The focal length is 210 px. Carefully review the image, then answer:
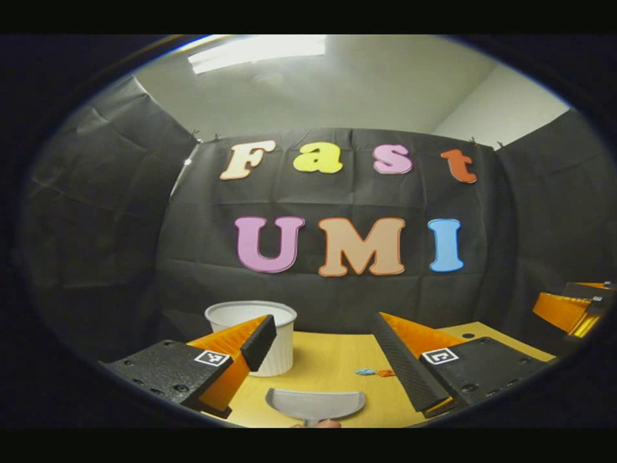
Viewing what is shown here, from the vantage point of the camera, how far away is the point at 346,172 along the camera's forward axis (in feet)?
2.12

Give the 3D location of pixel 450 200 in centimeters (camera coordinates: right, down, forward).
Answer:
(49.1, -12.7, 58.4)

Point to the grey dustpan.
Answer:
(315, 405)

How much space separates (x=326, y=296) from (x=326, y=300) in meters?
0.02

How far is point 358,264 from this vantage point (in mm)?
599

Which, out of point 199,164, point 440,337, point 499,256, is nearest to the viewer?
point 440,337

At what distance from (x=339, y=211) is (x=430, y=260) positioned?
0.35m

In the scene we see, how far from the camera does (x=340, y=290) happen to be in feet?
1.95

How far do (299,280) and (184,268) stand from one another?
0.46 metres

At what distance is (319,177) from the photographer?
0.66 metres

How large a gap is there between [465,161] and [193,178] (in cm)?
110.6

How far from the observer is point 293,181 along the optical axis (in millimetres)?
666

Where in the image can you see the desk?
(325,359)

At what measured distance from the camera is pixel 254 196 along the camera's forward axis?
67.8 cm

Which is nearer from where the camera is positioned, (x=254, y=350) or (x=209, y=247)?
(x=254, y=350)

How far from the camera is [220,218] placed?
681 mm

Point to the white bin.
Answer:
[282, 346]

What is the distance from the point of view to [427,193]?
1.963 ft

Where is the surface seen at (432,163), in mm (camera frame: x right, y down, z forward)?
(444, -286, 609)

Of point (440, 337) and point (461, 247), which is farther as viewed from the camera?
point (461, 247)
